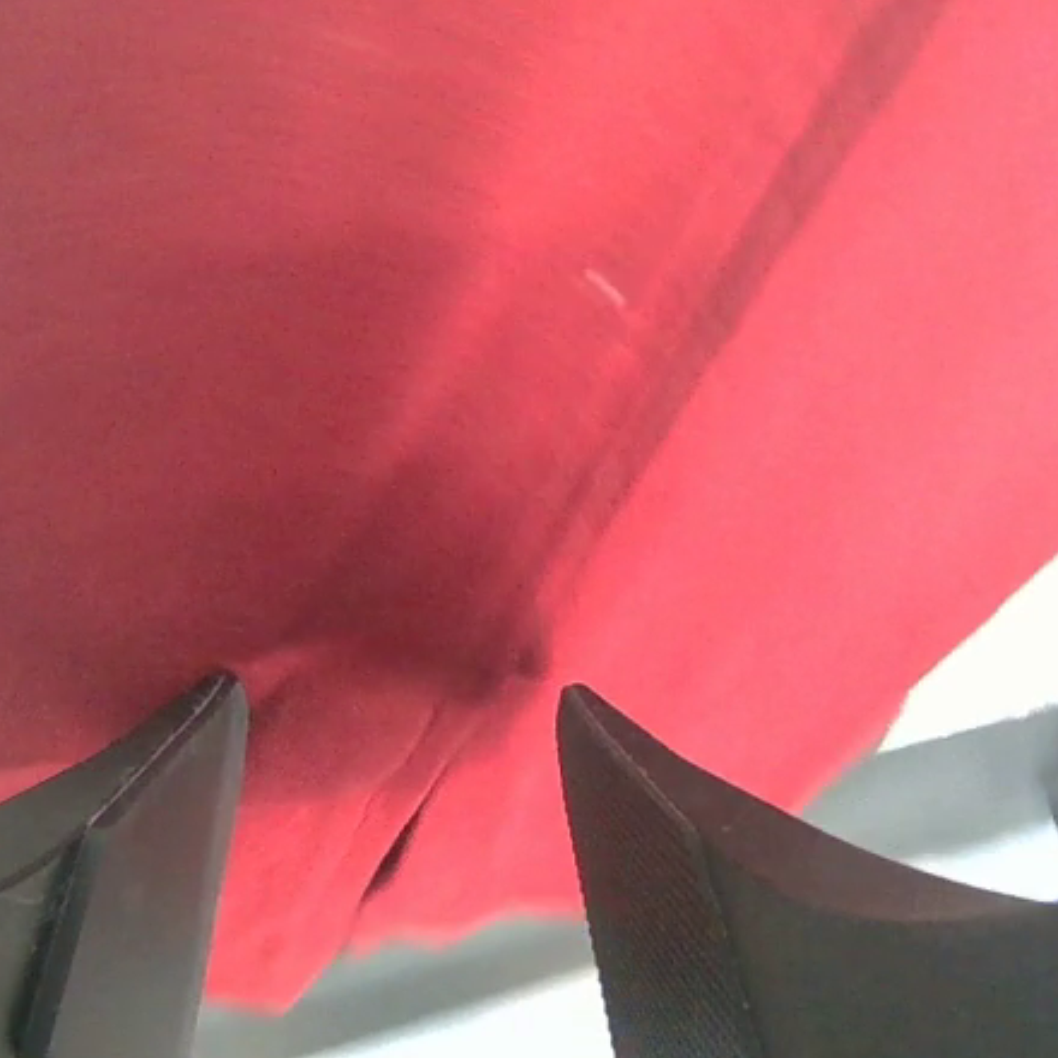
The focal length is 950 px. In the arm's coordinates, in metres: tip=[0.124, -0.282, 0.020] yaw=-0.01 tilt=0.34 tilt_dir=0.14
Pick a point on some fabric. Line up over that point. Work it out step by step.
Fabric: at (414, 364)
Spot straight below the gripper: (389, 694)
Error right in the picture ≈ 0.004 m
Error up in the picture ≈ 0.059 m
Picture right, in the arm's axes = (cos(yaw), sin(yaw)) = (cos(-0.01), sin(-0.01)) = (1.000, -0.010)
Picture up, in the arm's axes = (-sin(yaw), cos(yaw)) = (0.010, 1.000)
Move = error right × picture right + error up × picture up = 0.004 × (1.000, -0.010) + 0.059 × (0.010, 1.000) = (0.005, 0.059) m
Goal = tip + move = (0.124, -0.282) + (0.005, 0.059) = (0.129, -0.223) m
Length of the move = √(0.005² + 0.059²) = 0.059 m
Already lined up (within 0.02 m)? 0.059 ≥ 0.02, so no
